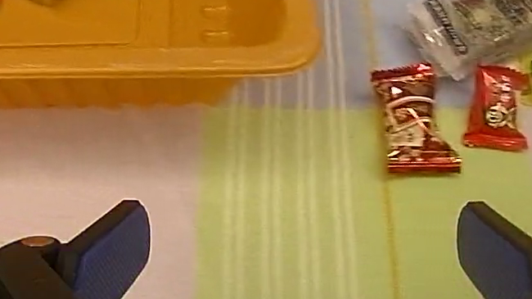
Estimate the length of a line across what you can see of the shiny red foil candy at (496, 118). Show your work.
True span: about 3.8 cm
Edge pixels: (494, 148), (501, 66)
Apparent span = sqrt((501 - 494)^2 + (148 - 66)^2) = 82 px
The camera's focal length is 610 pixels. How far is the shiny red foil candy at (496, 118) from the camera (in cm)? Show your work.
Depth = focal length * true span / apparent span = 610 * 3.8 / 82 = 28.3 cm
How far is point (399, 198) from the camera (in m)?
0.254
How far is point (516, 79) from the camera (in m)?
0.277
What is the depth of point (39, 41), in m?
0.280
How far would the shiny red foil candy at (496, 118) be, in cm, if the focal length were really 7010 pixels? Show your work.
Depth = focal length * true span / apparent span = 7010 * 3.8 / 82 = 324.9 cm
